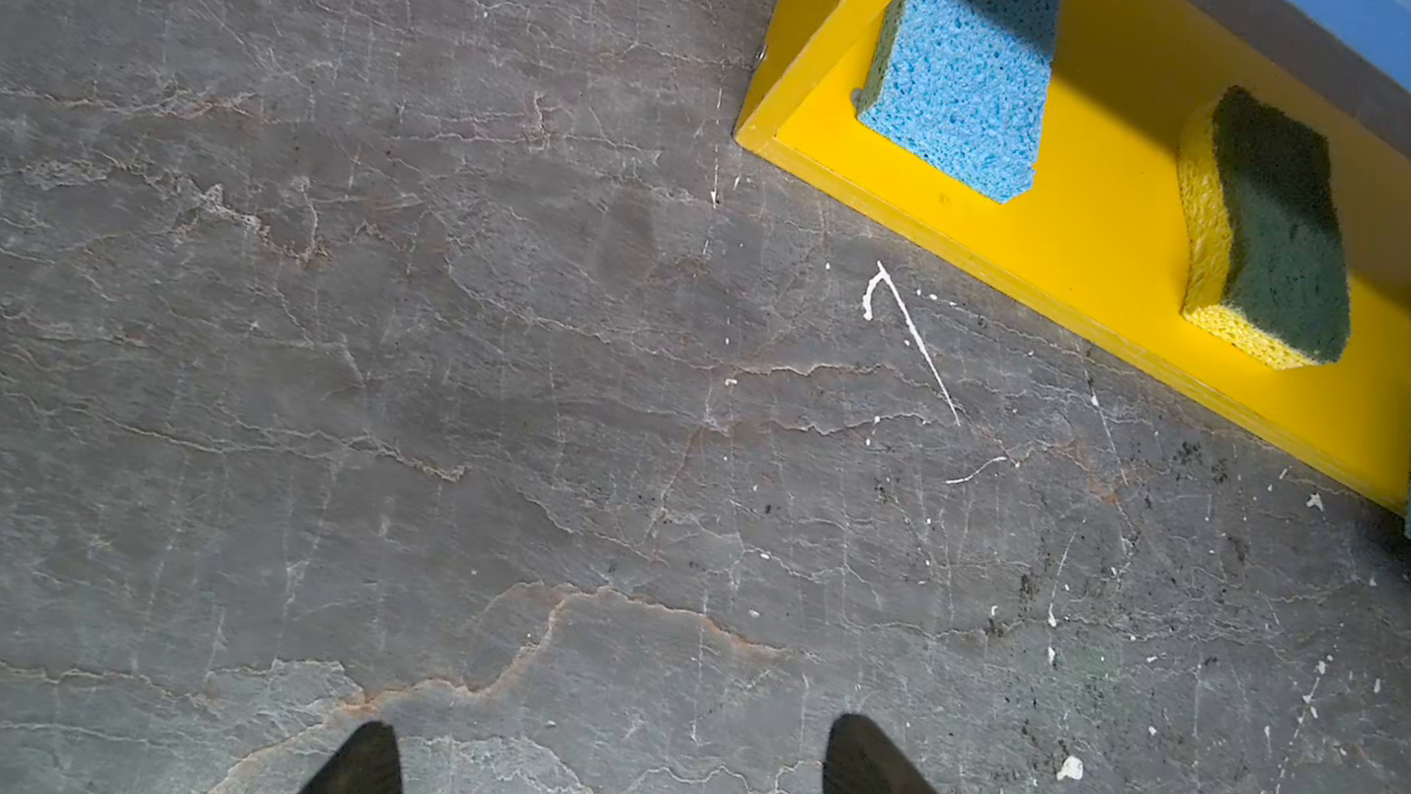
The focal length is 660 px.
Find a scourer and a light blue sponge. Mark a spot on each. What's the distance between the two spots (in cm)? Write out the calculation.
Scourer: at (1270, 236), depth ~ 29.3 cm
Light blue sponge: at (961, 60), depth ~ 27.5 cm
Offset across the image ~ 16.1 cm
Depth offset = 29.3 - 27.5 = 1.8 cm
Total distance = sqrt(offset across the image**2 + depth offset**2) = sqrt(16.1**2 + 1.8**2) = 16.2 cm
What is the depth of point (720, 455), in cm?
23.6
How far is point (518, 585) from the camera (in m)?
0.209
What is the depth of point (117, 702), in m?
0.175
